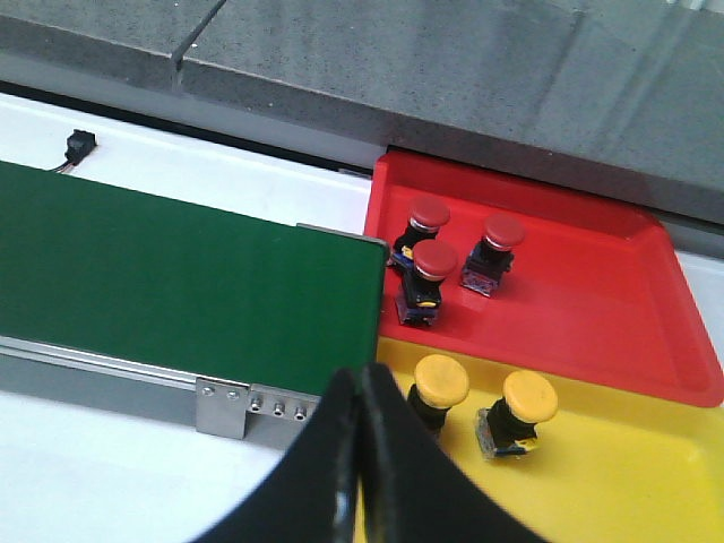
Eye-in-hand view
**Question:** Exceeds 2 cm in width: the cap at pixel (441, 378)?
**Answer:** Yes.

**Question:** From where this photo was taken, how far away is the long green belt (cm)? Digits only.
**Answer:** 38.7

